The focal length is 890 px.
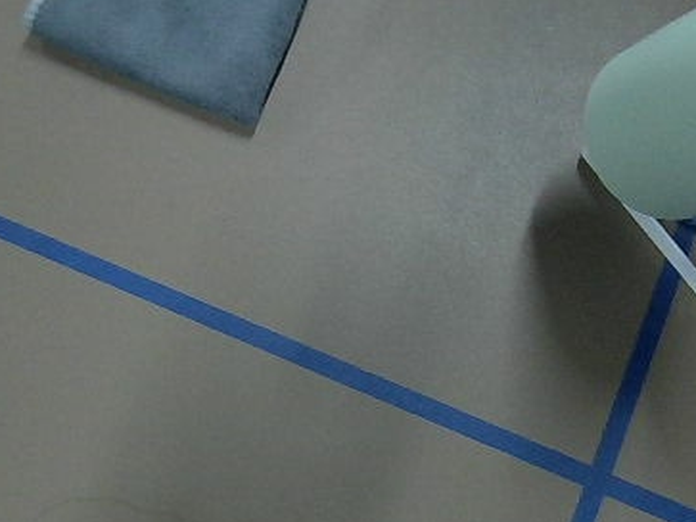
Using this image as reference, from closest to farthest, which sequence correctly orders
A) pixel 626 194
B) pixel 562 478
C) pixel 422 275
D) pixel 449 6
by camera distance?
pixel 626 194, pixel 562 478, pixel 422 275, pixel 449 6

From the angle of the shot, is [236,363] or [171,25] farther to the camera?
[171,25]

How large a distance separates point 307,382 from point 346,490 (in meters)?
0.052

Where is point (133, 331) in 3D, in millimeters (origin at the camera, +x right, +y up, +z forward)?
(-101, -33, 418)

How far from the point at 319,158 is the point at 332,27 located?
0.071 metres

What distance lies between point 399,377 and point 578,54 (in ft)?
0.627

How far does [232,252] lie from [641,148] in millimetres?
193

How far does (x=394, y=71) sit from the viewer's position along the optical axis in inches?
17.93

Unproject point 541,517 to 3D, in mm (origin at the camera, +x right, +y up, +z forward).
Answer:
(88, -117, 395)

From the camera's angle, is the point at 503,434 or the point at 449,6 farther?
the point at 449,6

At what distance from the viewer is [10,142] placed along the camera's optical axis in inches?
17.48

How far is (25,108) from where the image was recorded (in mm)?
449

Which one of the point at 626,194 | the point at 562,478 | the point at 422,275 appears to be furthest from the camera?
the point at 422,275

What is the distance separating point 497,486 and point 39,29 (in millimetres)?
311

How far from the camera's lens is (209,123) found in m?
0.447

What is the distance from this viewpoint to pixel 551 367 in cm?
41.4

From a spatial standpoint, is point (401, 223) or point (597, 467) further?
point (401, 223)

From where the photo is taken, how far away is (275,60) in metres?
0.442

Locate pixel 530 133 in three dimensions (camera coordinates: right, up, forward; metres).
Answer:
(0.091, 0.064, 0.446)

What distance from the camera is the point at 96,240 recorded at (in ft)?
1.412

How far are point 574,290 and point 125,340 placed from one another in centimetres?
21.4

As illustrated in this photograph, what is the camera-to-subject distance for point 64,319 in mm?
420

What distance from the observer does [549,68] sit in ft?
1.498
